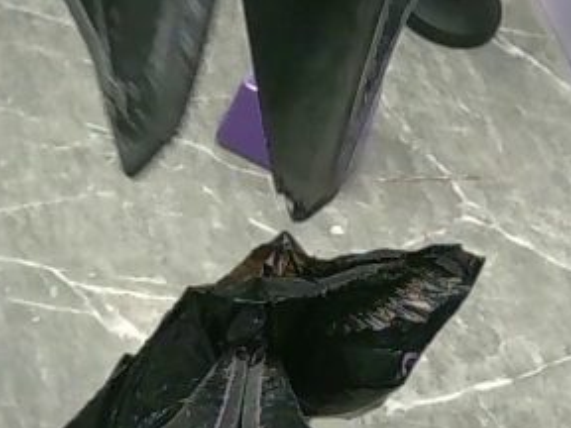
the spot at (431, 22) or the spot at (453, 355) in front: the spot at (453, 355)
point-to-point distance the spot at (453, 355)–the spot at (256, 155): 0.216m
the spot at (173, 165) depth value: 0.613m
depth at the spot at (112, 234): 0.568m
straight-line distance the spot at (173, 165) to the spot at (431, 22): 0.296m
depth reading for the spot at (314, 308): 0.147m
